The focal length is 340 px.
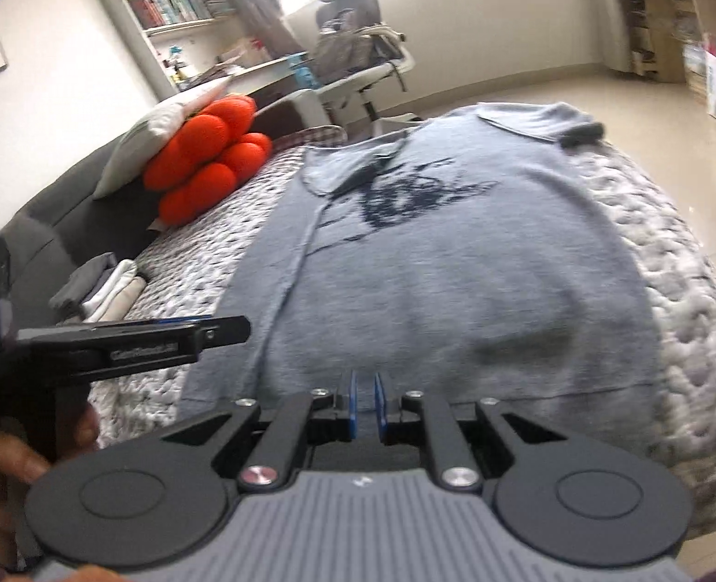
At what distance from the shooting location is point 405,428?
9.0 centimetres

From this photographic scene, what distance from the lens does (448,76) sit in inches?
78.77

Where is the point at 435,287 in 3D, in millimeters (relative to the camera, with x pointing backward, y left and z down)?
(-218, -50, -2)

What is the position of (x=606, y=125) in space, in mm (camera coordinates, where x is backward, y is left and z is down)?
(-1099, -1113, -745)

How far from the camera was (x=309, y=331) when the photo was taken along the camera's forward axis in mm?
245

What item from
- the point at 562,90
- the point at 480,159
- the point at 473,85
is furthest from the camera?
the point at 473,85

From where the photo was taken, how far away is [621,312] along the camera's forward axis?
14.0 cm

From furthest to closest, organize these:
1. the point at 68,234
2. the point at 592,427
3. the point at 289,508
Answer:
the point at 68,234
the point at 592,427
the point at 289,508

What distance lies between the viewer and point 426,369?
0.593 ft

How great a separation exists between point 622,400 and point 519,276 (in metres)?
0.098

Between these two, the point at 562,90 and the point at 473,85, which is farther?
the point at 473,85

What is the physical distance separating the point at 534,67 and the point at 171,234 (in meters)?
2.408

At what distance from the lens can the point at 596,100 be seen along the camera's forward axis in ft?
4.289

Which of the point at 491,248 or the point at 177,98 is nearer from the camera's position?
the point at 491,248

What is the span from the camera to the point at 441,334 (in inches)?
7.46

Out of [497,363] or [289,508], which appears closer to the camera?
[289,508]

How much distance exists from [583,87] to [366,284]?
226.1 centimetres

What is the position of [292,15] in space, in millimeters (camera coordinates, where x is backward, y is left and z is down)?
(-1801, 460, -1937)

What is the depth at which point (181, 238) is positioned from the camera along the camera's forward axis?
2.442 ft

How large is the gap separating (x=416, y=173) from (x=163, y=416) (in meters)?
0.357

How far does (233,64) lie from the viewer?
1.366 meters

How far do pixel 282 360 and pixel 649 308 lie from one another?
0.237 meters

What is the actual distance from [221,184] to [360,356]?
723 millimetres
